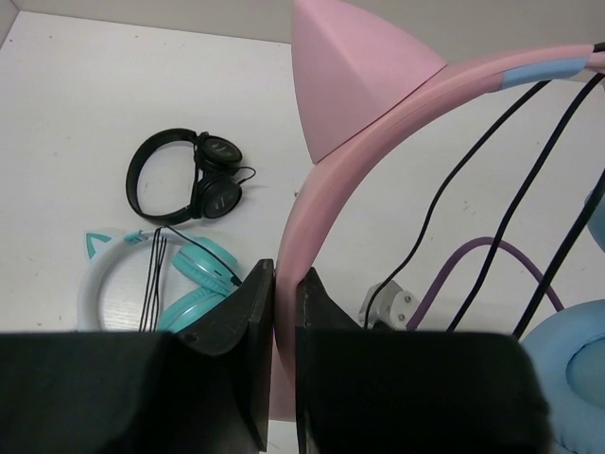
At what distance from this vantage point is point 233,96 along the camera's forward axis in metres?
0.63

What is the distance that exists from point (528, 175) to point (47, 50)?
2.754 ft

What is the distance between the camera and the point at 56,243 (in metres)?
0.52

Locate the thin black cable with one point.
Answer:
[446,183]

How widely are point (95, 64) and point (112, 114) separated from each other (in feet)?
0.37

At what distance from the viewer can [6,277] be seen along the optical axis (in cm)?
49.6

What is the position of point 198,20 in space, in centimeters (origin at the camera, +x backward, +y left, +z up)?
(-64.7, 18.2, 36.9)

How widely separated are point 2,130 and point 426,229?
26.60 inches

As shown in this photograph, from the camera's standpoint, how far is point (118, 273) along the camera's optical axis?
0.51m

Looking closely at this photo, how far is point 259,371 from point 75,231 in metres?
0.53

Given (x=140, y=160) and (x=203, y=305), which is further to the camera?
(x=140, y=160)

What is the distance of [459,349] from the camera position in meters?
0.03

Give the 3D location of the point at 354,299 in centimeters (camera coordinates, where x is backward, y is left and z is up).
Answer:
(-52.0, -7.3, -9.6)

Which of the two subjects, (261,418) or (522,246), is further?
(522,246)

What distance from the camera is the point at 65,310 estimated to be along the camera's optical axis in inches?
19.16

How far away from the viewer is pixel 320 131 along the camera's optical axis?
115 millimetres

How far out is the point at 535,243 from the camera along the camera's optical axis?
22.47 inches

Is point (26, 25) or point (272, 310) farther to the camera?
point (26, 25)
